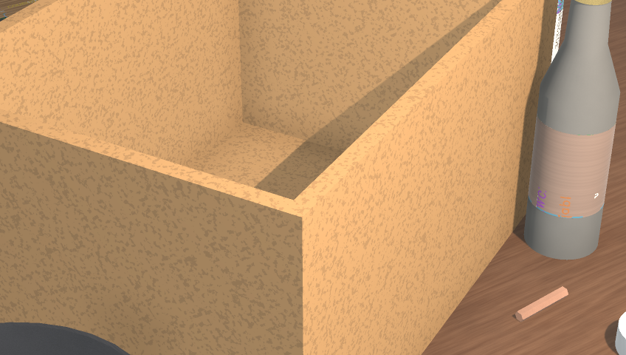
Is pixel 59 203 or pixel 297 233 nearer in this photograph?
pixel 297 233

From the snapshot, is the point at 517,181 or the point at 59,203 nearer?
the point at 59,203

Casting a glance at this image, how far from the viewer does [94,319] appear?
0.783 meters

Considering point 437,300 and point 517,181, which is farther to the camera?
point 517,181

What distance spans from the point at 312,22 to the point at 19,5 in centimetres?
216.6

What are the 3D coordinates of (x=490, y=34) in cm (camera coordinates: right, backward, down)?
(12.0, -84.3, -9.7)

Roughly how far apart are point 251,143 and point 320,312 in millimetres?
448

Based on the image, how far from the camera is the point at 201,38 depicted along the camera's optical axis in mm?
1069

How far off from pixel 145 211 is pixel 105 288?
3.05 inches

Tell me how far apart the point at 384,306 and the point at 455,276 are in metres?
0.134

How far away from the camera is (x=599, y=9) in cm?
89.4

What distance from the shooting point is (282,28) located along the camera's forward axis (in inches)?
43.18

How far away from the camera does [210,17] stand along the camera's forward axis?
1.072 m

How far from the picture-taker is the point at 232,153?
1125 mm

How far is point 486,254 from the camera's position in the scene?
38.41 inches

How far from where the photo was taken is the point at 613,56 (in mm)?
1294

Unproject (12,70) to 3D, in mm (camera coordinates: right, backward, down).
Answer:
(-208, -861, -74)

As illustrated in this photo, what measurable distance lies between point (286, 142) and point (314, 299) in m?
0.458

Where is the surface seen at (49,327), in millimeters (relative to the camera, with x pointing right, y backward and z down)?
(-157, -741, 89)

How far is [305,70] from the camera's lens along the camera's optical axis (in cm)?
110.6

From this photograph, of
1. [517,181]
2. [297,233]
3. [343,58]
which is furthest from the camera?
[343,58]

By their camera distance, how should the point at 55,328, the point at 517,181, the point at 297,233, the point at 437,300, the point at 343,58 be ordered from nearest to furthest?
1. the point at 297,233
2. the point at 55,328
3. the point at 437,300
4. the point at 517,181
5. the point at 343,58
